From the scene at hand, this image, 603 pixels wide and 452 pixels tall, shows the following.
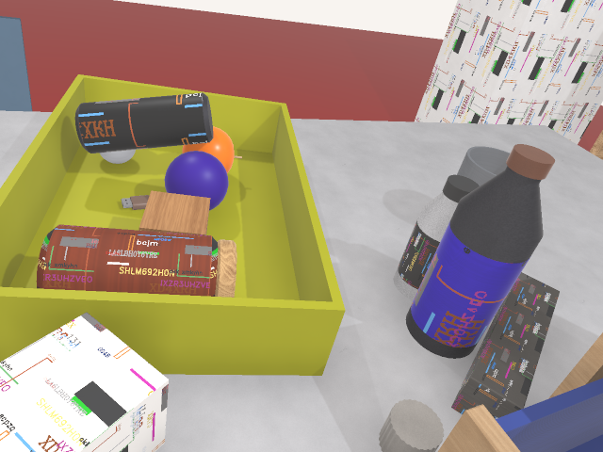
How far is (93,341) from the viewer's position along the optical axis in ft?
0.938

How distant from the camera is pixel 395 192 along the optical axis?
66.0 centimetres

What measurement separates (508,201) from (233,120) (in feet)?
1.299

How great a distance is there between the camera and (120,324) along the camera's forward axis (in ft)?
1.049

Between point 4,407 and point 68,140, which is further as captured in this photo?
point 68,140

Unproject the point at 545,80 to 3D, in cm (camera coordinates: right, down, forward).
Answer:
(119.6, -71.2, 233.7)

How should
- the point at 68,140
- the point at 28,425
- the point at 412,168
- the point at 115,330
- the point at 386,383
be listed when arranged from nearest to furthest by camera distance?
the point at 28,425 → the point at 115,330 → the point at 386,383 → the point at 68,140 → the point at 412,168

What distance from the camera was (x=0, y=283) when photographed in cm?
37.1

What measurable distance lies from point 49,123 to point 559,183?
0.759m

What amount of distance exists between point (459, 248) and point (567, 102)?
255.0 cm

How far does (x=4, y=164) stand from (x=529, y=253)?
0.539 metres

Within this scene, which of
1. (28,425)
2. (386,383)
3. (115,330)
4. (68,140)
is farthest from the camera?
(68,140)

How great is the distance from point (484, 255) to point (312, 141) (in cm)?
42.4

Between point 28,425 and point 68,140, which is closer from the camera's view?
point 28,425

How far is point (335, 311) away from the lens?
341 mm

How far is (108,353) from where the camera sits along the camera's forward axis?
281 mm

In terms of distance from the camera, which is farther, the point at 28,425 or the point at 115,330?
the point at 115,330

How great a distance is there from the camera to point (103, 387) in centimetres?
26.3

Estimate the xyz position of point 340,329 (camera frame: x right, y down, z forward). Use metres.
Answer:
(0.035, 0.093, 0.430)

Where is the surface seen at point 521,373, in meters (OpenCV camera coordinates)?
(0.173, 0.116, 0.375)

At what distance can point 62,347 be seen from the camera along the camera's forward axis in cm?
27.9

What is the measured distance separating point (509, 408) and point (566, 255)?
13.25 inches

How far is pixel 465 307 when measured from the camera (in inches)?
15.48
